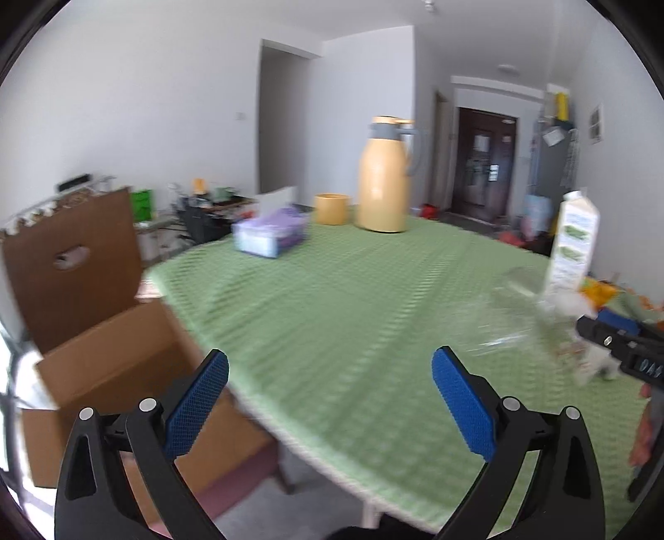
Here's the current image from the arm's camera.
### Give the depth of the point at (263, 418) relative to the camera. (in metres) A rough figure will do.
0.21 m, roughly.

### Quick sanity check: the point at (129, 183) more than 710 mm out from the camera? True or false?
True.

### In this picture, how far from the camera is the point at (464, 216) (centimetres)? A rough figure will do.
Approximately 431 cm.

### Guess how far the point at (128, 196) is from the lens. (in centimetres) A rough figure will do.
I'd say 43 cm.

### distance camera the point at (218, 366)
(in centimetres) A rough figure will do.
10 cm from the camera.

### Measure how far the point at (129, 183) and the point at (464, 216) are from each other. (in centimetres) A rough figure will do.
It's about 511 cm.

